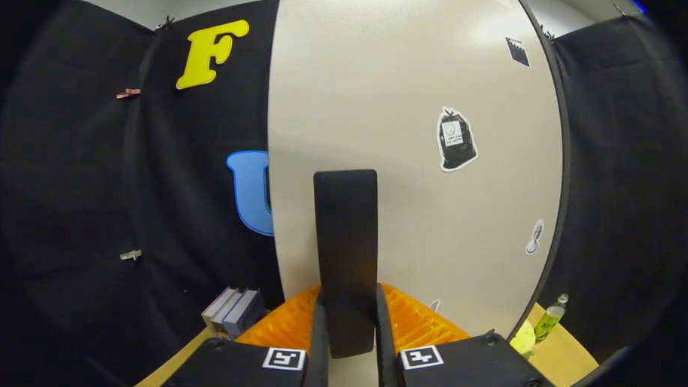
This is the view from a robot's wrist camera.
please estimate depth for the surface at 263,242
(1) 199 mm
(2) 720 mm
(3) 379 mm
2
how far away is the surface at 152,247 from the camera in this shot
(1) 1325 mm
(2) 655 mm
2
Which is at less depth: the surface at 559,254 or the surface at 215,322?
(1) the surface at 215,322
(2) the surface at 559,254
1
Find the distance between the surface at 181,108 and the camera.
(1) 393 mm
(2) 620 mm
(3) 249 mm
2
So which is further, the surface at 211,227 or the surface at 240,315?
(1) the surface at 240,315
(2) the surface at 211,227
2
